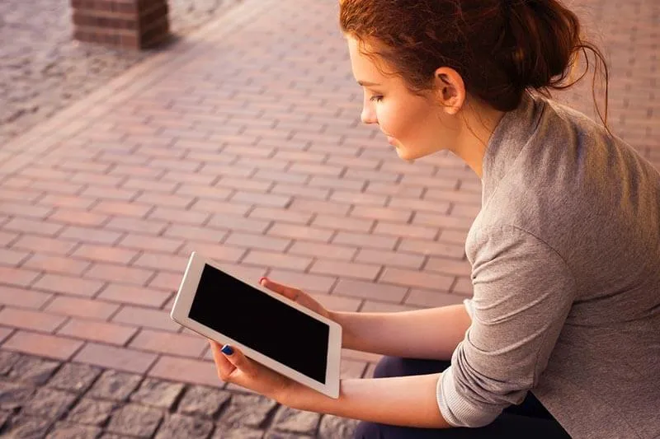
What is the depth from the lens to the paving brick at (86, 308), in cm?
369.1
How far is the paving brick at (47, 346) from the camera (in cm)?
342.6
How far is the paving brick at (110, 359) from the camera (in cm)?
335.5
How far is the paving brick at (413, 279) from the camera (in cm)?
390.0
